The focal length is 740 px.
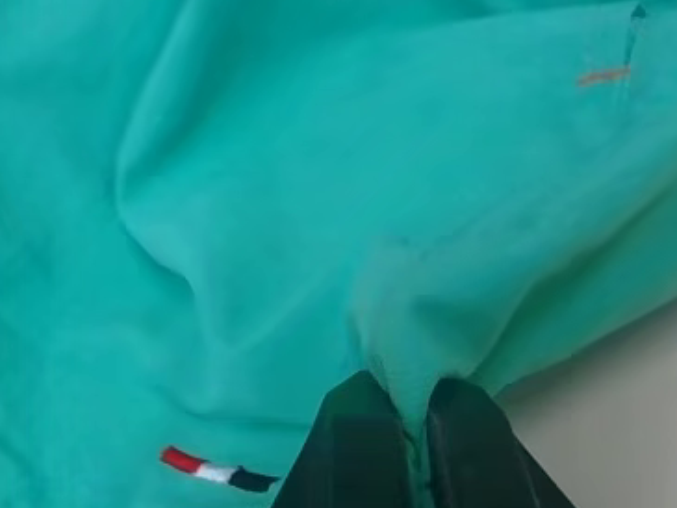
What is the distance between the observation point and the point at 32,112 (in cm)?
14.6

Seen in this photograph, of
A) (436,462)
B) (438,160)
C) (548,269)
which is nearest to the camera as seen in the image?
(436,462)

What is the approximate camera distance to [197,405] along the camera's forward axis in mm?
114

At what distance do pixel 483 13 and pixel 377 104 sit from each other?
0.100 feet

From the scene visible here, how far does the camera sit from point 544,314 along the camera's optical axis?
96 mm

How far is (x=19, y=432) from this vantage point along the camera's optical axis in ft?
0.40

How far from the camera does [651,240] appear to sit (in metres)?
0.10

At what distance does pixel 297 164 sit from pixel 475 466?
0.07 metres

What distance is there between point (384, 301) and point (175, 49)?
2.93 inches

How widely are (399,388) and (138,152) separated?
7.9 centimetres

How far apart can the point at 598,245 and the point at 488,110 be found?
4.2 centimetres

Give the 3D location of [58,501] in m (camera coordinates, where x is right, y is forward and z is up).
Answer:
(-0.045, 0.114, -0.040)

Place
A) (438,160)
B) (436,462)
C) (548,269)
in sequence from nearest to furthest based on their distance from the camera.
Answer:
(436,462) < (548,269) < (438,160)

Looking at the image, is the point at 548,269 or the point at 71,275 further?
the point at 71,275

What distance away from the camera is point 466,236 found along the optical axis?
10.2 cm

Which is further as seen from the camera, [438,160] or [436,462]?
[438,160]

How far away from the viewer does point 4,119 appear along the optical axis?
14.5cm

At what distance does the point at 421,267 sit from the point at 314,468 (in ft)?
0.11

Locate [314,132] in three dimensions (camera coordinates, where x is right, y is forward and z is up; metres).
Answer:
(-0.004, 0.136, 0.022)

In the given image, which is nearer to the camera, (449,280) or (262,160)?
(449,280)

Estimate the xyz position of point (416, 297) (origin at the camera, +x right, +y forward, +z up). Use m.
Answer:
(0.010, 0.090, -0.005)

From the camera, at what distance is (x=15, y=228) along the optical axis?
0.459ft

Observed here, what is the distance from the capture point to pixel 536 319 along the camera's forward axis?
96 mm
